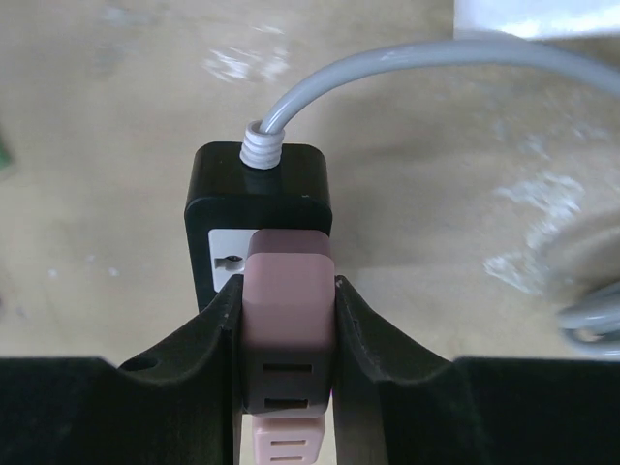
Between the surface at column 38, row 314 and the surface at column 449, row 32, the lens is nearest to the surface at column 449, row 32.
The segment joining the surface at column 2, row 37 and the surface at column 356, row 381 has a length of 12.2 inches.
In camera coordinates, the surface at column 569, row 238 has a depth of 7.4 inches.
From the surface at column 306, row 64 to the surface at column 38, row 314 it is 13.3 inches.
The Euclidean distance from the surface at column 569, row 238 to the surface at column 449, row 32 measures 4.0 inches.
